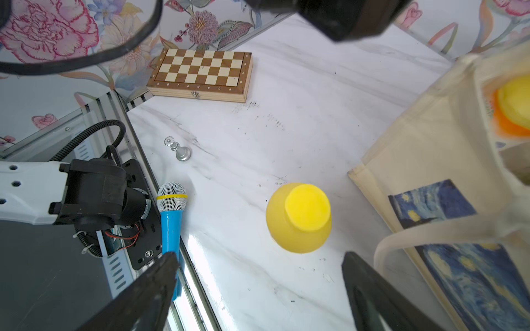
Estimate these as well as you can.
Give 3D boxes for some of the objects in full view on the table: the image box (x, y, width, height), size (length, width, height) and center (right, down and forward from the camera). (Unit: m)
clear chess piece: [164, 136, 28, 25], [0.029, 0.022, 0.065], [-0.171, -0.030, 0.364] m

